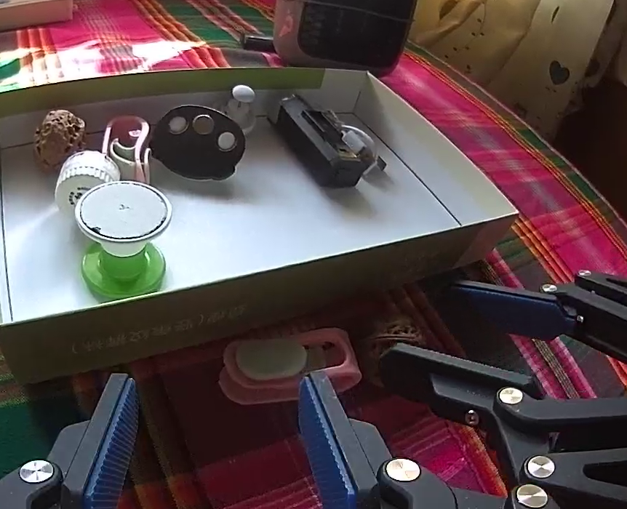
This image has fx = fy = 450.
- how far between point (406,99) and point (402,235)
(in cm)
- Roughly 19.7 cm.
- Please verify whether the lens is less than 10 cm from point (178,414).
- No.
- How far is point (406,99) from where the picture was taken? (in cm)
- Roughly 38.0 cm.
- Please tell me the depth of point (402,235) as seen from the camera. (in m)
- Roughly 0.235 m.
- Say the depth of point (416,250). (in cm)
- Roughly 18.4 cm.
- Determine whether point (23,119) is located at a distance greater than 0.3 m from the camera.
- No.
